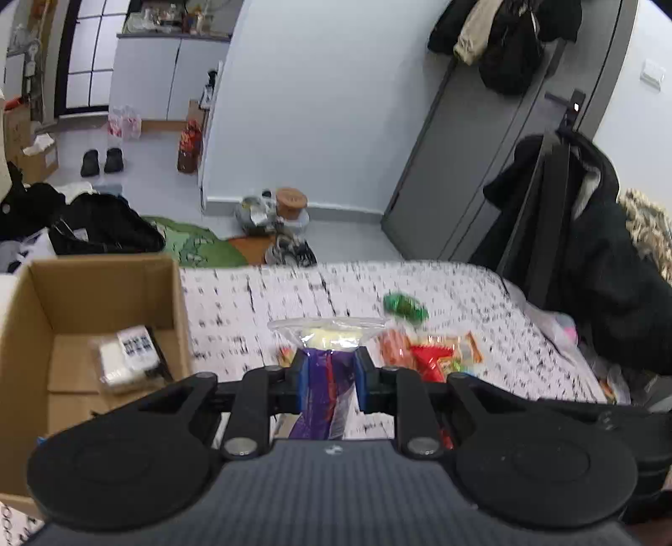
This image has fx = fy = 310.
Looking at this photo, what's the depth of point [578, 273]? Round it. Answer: 45 centimetres.
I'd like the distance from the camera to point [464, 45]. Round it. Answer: 84 centimetres.
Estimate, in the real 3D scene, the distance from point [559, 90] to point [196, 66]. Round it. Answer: 217 centimetres.
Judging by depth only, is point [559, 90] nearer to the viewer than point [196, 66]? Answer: Yes.
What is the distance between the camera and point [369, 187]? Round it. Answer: 152 centimetres.
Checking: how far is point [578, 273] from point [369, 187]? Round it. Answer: 119 centimetres.
